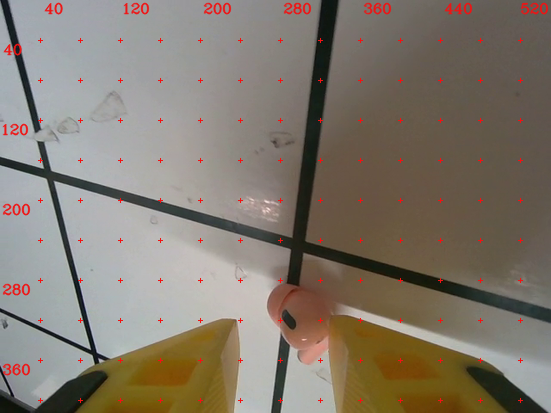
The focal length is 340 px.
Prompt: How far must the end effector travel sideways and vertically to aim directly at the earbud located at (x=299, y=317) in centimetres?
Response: Roughly 0.5 cm right and 0.1 cm up.

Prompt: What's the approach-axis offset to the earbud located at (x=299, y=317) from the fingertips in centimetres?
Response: 0.6 cm from the fingertips.

